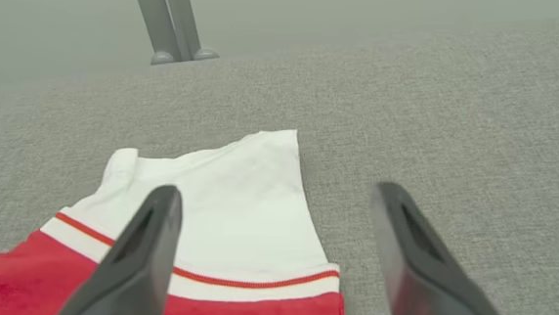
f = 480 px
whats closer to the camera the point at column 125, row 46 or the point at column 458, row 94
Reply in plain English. The point at column 458, row 94 is nearer the lens.
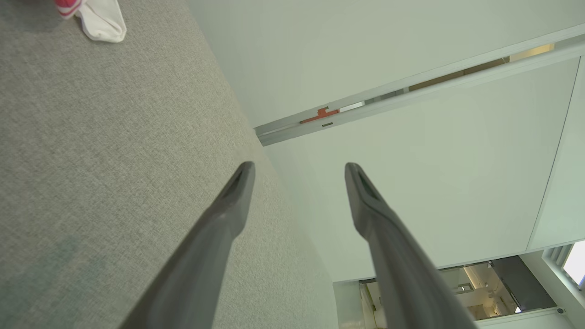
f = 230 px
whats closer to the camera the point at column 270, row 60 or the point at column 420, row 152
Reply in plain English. The point at column 270, row 60 is nearer the lens.
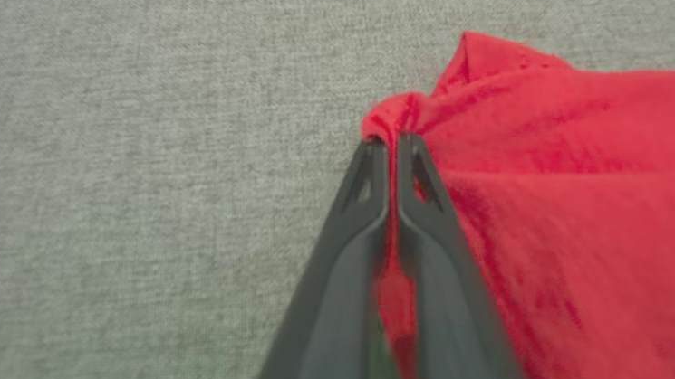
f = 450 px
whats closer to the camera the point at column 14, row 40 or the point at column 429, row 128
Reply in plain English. The point at column 429, row 128 is nearer the lens.
